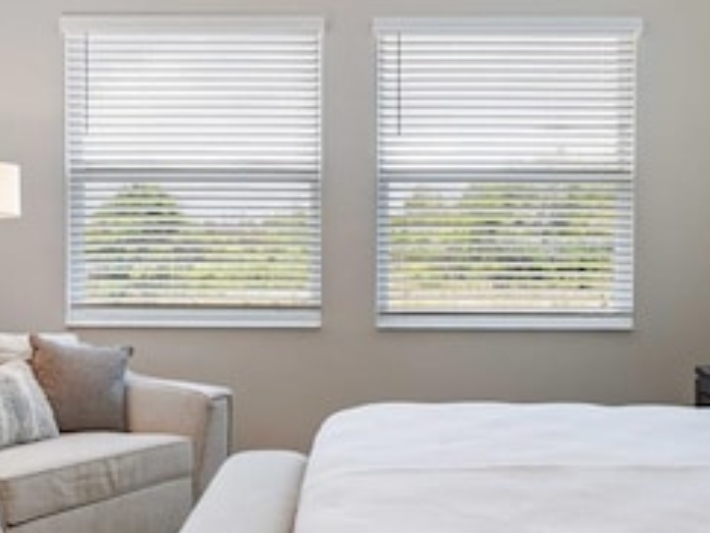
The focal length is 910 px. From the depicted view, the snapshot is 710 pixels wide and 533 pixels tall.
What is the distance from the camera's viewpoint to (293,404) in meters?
4.23

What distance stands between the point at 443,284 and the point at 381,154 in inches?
26.2

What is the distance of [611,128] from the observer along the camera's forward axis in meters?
4.23

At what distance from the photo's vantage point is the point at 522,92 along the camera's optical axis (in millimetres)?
4209

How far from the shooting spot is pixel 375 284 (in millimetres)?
4204

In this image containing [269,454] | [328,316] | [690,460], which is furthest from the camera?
[328,316]

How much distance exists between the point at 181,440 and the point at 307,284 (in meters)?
1.08

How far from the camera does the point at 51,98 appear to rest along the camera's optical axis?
4.18 m

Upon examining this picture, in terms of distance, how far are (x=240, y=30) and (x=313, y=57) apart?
0.36m

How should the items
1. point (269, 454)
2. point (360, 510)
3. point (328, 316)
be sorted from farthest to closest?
point (328, 316) > point (269, 454) > point (360, 510)

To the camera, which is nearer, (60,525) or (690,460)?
(690,460)

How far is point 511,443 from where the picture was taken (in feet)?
7.33

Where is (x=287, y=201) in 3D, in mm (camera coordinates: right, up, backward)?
(-318, 301, -4235)

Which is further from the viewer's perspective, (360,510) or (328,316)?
(328,316)

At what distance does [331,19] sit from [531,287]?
5.06 feet

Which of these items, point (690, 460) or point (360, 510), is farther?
point (690, 460)

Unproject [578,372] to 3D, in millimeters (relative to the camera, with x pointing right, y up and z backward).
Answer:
(1035, -493, -4223)

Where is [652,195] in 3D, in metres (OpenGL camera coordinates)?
(1.37, 0.32, -4.20)

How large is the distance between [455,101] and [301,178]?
2.60 ft

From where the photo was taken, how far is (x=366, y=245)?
4.21 metres

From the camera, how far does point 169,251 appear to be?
4252 millimetres

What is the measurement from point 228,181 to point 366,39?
2.99 feet

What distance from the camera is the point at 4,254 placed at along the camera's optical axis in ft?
13.8
